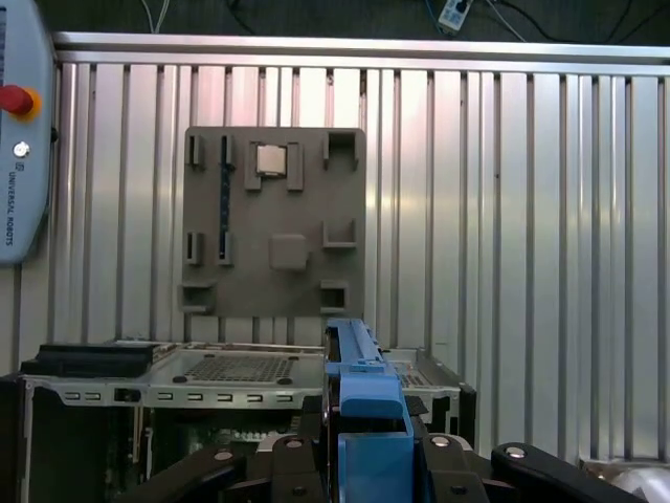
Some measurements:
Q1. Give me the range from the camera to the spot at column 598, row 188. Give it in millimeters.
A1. 494 millimeters

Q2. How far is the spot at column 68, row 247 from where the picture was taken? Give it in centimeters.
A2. 48.0 centimeters

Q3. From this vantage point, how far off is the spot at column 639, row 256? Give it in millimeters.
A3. 491 millimeters

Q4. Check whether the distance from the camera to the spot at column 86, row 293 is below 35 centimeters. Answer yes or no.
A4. no

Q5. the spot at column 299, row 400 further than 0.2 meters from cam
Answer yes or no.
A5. yes

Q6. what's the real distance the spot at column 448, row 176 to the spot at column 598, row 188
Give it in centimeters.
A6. 18.2 centimeters

